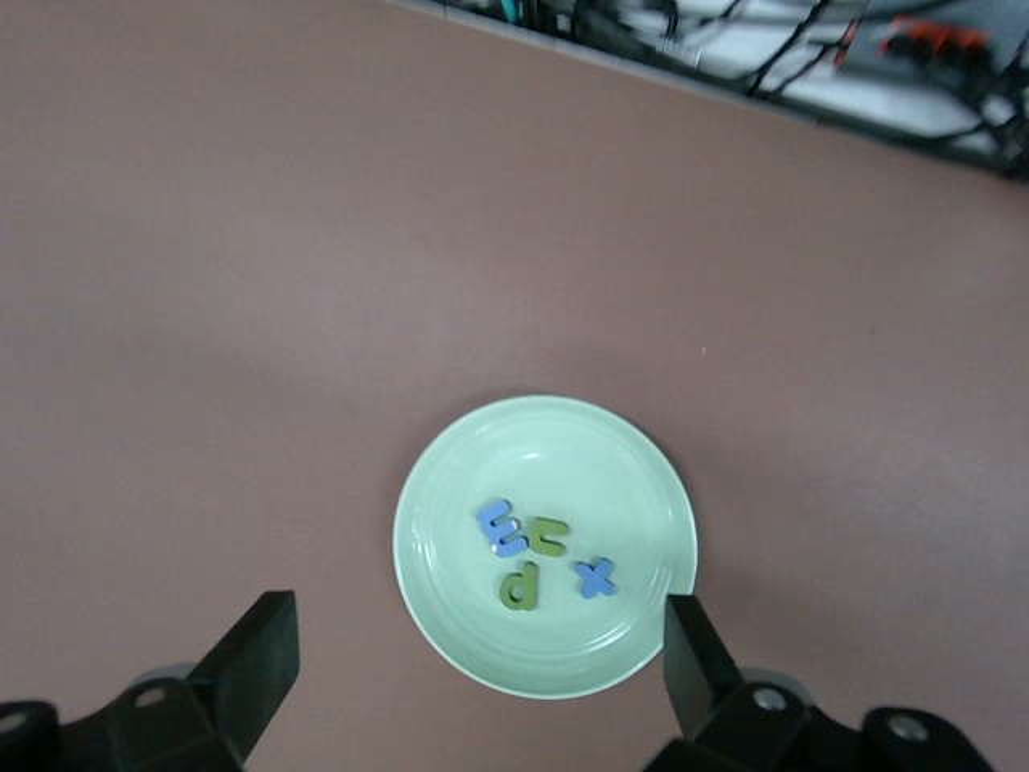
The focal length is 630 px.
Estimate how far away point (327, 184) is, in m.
0.46
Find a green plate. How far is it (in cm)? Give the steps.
Pixel: (573, 465)
Endpoints: (473, 678), (613, 413)
Size in pixels = sqrt((613 - 473)^2 + (678 - 413)^2) = 300 px
Physical size ≈ 20.0 cm
Depth = focal length * physical size / size in pixels = 630 * 20.0 / 300 = 42.0 cm
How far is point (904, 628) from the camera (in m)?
0.41
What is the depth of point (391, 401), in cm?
44.8
